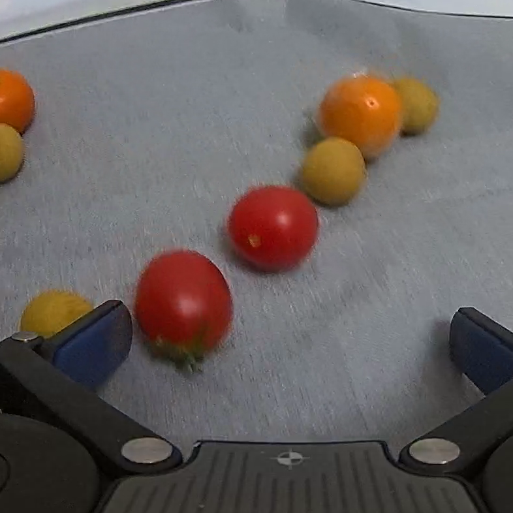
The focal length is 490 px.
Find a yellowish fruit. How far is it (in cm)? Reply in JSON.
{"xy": [54, 310], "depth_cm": 12.2}
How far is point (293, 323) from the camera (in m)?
0.144
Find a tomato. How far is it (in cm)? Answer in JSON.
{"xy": [183, 303], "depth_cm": 12.7}
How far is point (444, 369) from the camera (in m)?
0.132
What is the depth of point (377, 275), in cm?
15.9
